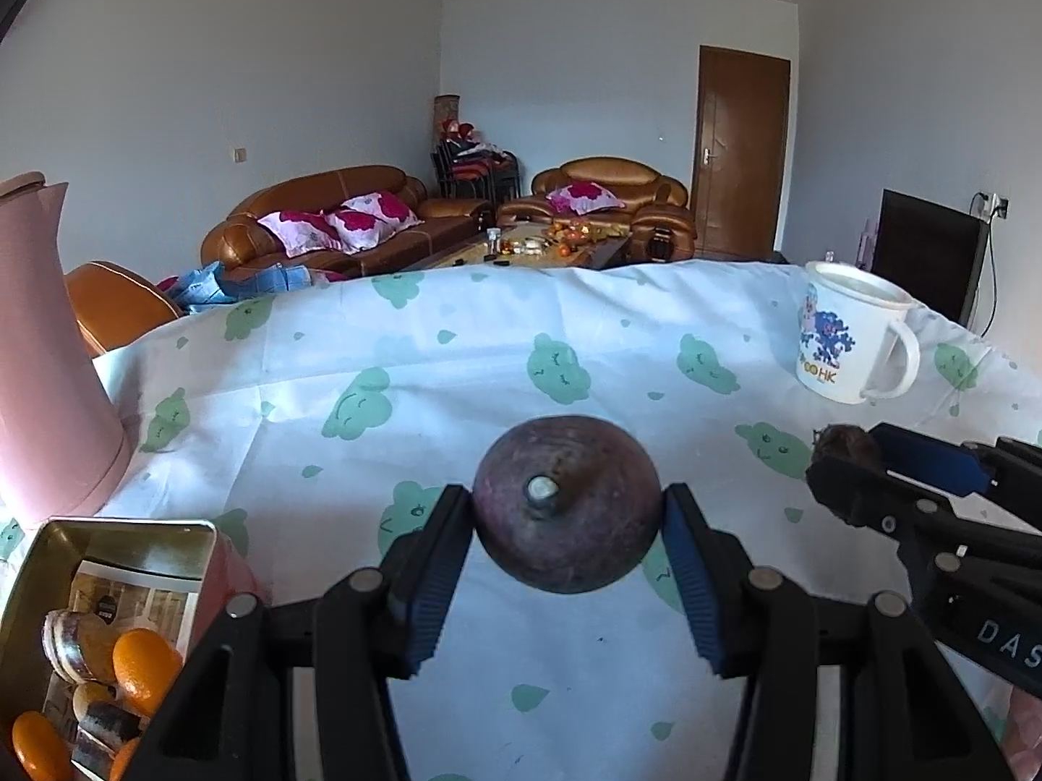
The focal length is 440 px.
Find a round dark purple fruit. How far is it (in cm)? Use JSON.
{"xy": [568, 495], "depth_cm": 9.8}
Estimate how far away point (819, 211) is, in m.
2.940
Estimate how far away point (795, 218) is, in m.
3.465
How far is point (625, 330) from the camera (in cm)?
35.5
